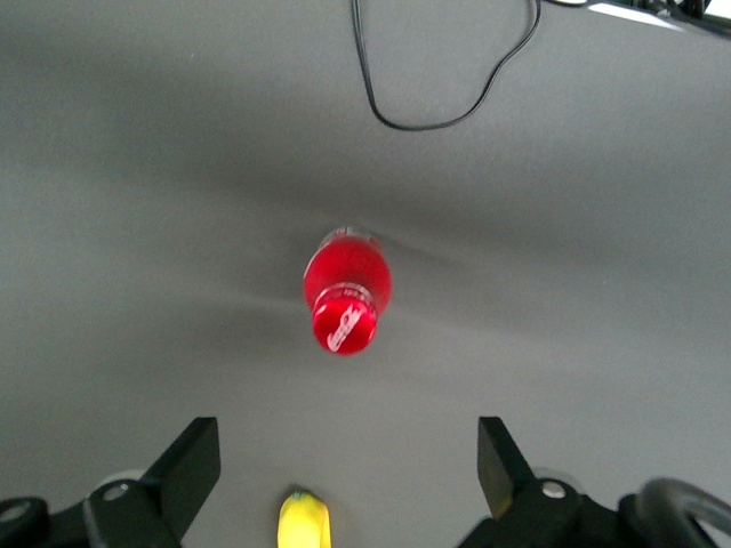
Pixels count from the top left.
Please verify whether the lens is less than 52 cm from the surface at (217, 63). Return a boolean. True
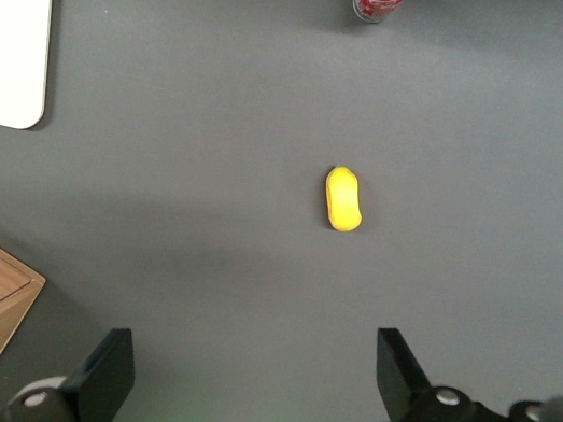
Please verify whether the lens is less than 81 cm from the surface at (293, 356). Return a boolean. True
